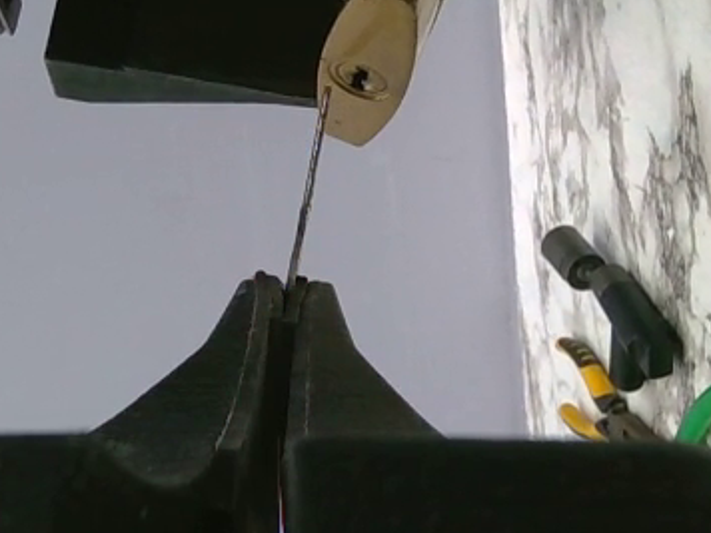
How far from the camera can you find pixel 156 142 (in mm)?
690

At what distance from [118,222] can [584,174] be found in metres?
0.411

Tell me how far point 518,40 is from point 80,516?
63.7cm

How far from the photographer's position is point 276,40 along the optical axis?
0.560 feet

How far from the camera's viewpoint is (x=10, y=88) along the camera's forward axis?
65.8 cm

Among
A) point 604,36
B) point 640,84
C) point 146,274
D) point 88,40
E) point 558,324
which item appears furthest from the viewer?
point 146,274

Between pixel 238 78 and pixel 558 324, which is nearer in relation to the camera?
pixel 238 78

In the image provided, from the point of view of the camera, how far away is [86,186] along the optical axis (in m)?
0.692

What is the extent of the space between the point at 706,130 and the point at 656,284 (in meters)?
0.106

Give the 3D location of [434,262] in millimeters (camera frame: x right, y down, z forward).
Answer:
(74, -5, 752)

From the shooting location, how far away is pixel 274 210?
721 millimetres

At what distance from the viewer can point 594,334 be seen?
21.70 inches

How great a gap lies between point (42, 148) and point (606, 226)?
476mm

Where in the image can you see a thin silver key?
(308, 188)

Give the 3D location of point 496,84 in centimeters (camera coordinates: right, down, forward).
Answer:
(12.8, -16.6, 70.7)

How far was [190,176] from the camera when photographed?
70.3 cm

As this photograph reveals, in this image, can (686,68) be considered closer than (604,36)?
Yes

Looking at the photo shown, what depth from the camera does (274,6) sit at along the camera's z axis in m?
0.172
